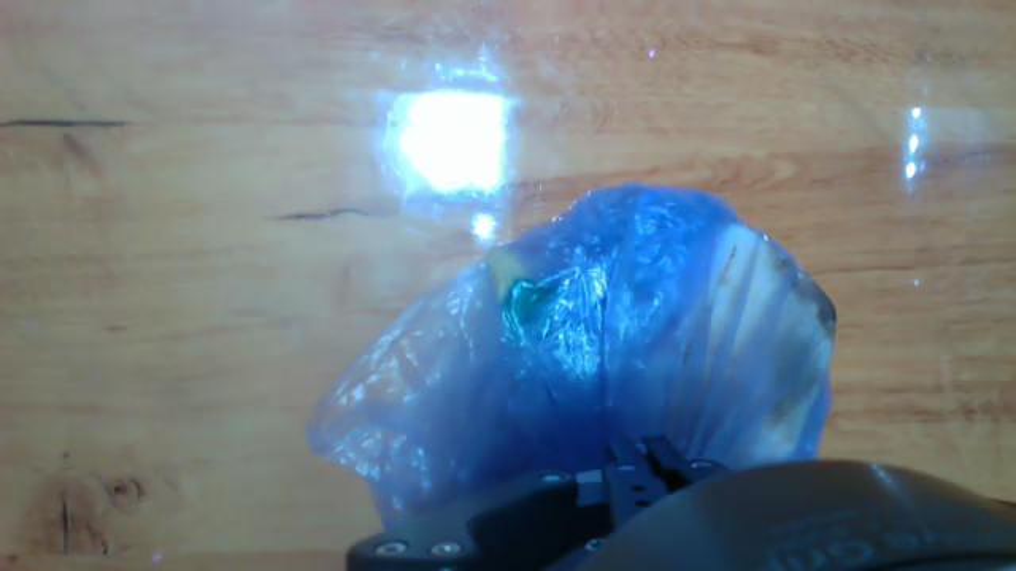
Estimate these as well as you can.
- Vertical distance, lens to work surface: 46.7 cm
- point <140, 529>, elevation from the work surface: 0.0 cm
